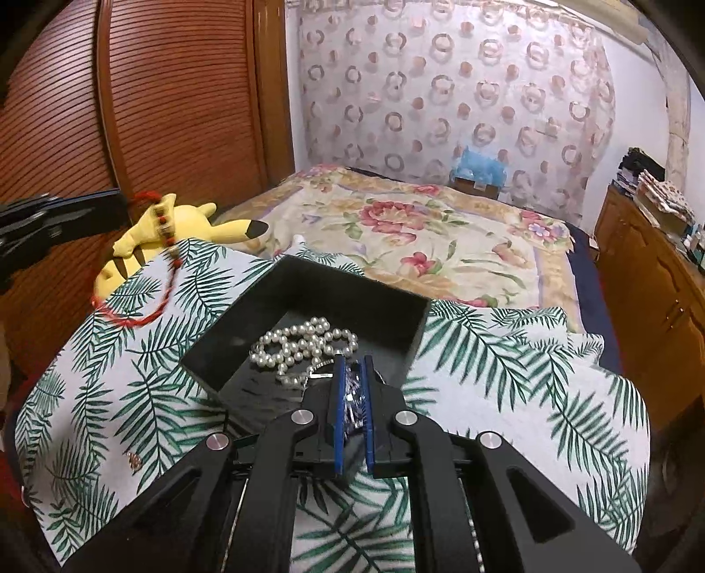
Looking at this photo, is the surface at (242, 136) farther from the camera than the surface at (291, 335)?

yes

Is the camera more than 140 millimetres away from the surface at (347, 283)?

yes

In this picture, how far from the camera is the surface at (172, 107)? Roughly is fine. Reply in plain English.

About 634 millimetres from the camera.

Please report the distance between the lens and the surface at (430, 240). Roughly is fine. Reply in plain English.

Roughly 877 millimetres from the viewpoint.

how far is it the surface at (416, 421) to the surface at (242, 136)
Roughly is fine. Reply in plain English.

1304 millimetres or so.

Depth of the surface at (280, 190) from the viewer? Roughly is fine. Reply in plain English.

The depth is 1138 millimetres.

